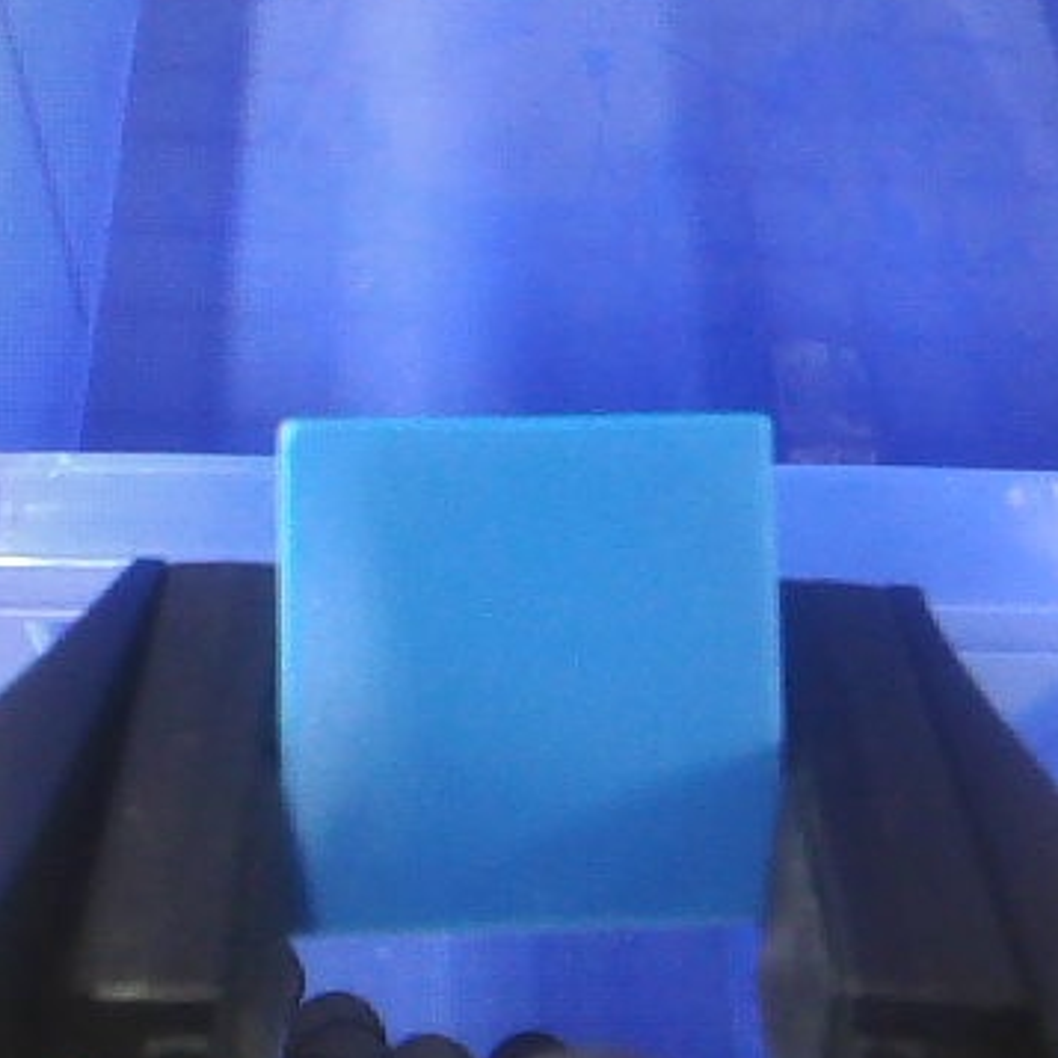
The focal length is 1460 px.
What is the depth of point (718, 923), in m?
0.102
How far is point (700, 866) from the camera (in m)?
0.100
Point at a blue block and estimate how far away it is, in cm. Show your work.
Location: (531, 606)
Edge pixels: (526, 418), (535, 924)
Size in the image = sqrt((535 - 526)^2 + (924 - 418)^2) = 506 px
Real size ≈ 3.5 cm
Depth = focal length * real size / size in the image = 1460 * 3.5 / 506 = 10.1 cm
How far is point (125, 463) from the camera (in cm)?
19.6
